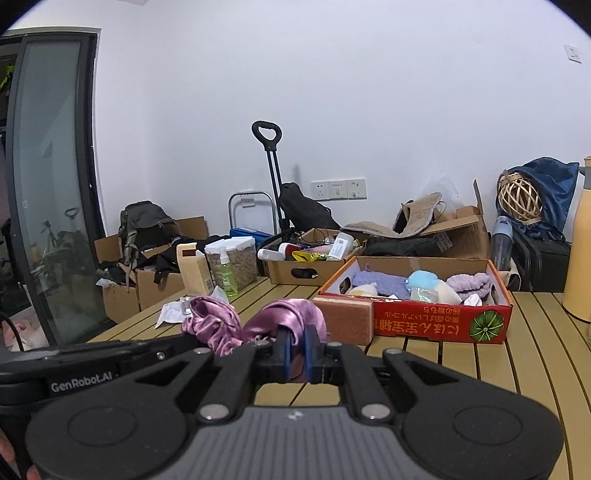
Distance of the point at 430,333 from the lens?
Approximately 0.385 m.
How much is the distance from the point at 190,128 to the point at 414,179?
My estimate is 1.288 m.
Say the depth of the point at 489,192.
0.871 m.
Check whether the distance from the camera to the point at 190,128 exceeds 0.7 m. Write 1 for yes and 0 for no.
1
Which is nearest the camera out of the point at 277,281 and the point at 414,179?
The point at 277,281 is nearer.
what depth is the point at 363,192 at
Looks like 1.134 m.
